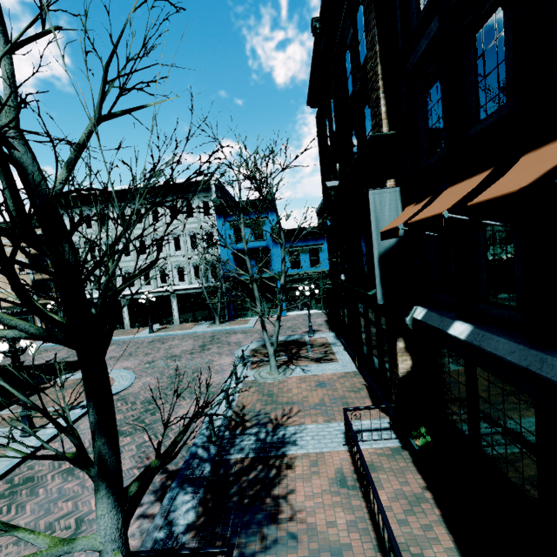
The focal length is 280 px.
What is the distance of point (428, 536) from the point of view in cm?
507

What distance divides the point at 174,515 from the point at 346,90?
14.6m

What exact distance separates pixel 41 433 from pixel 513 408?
1373cm

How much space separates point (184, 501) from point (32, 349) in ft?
24.9

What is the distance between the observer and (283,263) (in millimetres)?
12641

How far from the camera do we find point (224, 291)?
27047 mm

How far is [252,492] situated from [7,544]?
17.1 feet

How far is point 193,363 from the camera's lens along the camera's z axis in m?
16.0

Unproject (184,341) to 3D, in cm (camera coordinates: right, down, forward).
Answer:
(-709, 478, 2109)

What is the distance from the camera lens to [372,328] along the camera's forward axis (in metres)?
10.6

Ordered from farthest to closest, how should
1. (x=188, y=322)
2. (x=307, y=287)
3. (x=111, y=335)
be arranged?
(x=188, y=322) > (x=307, y=287) > (x=111, y=335)

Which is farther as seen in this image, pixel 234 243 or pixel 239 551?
pixel 234 243

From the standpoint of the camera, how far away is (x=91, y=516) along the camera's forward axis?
6.38 meters

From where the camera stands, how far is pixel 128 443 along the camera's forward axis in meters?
9.02

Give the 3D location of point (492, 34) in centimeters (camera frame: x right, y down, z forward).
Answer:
(320, -366, 418)

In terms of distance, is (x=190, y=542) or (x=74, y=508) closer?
(x=190, y=542)

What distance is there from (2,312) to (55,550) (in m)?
36.5

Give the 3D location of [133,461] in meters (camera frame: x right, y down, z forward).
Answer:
(-4.22, 5.33, 8.10)

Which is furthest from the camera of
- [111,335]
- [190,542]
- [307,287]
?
[307,287]

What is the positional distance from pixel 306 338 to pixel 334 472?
11.3m

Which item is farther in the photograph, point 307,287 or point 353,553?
point 307,287

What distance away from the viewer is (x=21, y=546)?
581 cm

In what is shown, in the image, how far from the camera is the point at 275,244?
1020 inches
